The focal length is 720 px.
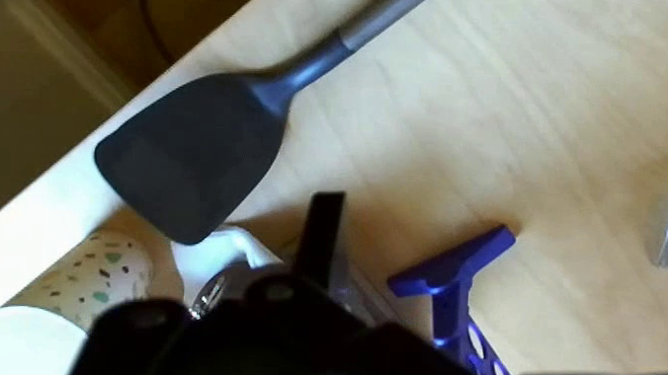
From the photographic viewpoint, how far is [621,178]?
1.551 feet

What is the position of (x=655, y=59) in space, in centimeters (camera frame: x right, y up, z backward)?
(20.1, 8.0, -43.2)

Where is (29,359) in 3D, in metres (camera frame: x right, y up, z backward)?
(-0.187, -0.105, -0.482)

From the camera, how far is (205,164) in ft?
1.592

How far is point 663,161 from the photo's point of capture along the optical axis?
46.2 cm

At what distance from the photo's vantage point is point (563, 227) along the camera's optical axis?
498mm

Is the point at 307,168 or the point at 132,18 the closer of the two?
the point at 307,168

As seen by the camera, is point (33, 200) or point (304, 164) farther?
point (33, 200)

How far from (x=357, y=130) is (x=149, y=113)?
5.26 inches

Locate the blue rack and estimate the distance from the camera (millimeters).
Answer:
(455, 275), 501 millimeters

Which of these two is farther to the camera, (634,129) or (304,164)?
(304,164)

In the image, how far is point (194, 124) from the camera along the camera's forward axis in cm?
47.9

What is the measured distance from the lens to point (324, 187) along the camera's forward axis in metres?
0.515

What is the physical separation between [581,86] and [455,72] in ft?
0.268

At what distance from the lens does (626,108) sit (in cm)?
45.0

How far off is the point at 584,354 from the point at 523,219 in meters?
0.126

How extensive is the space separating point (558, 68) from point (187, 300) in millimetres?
320

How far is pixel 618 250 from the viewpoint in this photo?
498 millimetres
